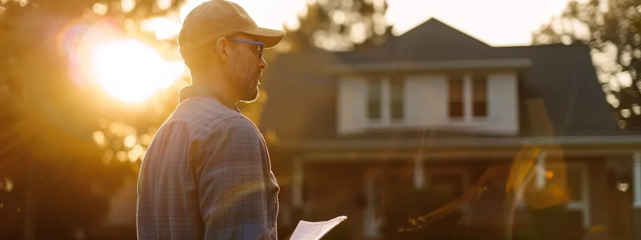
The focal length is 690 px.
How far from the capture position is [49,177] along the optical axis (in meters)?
10.2

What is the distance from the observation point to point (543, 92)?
1833 cm

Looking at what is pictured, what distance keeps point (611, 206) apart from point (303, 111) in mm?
8426

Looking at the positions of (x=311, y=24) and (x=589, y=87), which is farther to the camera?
(x=311, y=24)

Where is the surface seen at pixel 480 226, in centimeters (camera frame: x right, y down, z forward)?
(305, 204, 1316)

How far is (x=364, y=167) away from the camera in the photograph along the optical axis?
730 inches

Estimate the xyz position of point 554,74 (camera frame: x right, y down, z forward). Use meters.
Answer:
(5.88, -1.15, 17.30)

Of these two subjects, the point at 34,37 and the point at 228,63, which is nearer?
the point at 228,63

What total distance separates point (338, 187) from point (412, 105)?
2.98 meters

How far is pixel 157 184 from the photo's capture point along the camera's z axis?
188 centimetres

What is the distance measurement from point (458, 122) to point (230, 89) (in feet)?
53.6

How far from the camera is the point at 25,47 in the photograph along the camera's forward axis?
30.3 ft

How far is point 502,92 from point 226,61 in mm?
16582

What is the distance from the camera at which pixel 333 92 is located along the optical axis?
64.1 ft

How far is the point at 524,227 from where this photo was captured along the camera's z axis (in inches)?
555

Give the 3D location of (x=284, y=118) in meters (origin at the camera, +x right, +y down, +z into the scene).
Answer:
(-1.03, -0.04, 19.73)

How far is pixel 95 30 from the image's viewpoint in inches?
388

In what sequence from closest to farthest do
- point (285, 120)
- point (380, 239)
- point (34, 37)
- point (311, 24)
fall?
point (34, 37) → point (380, 239) → point (285, 120) → point (311, 24)

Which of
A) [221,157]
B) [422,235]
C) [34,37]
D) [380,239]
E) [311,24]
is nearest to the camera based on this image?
[221,157]

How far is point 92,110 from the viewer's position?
9609 mm

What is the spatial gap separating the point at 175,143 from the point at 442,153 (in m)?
16.2

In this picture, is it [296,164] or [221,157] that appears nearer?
[221,157]

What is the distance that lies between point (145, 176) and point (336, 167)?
16.8m
